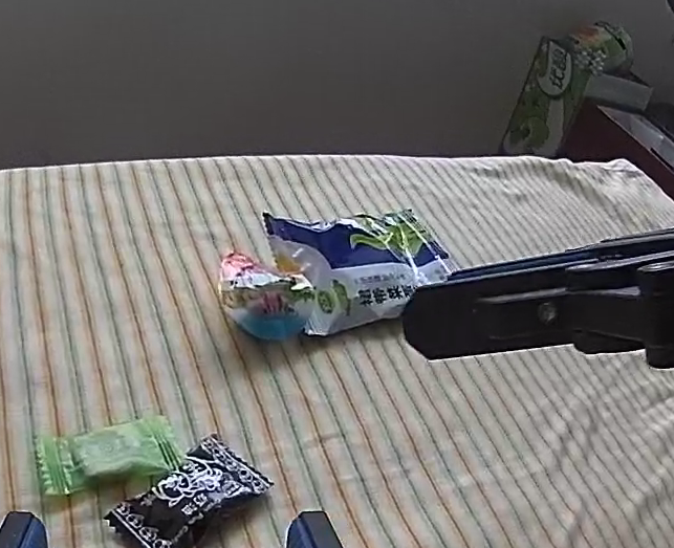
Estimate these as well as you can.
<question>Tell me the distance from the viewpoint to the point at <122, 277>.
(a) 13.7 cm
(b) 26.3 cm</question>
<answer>b</answer>
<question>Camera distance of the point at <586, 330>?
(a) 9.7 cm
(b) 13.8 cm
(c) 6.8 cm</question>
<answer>b</answer>
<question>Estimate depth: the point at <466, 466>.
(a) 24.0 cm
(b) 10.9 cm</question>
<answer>a</answer>
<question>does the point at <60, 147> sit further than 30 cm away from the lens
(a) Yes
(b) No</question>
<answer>a</answer>
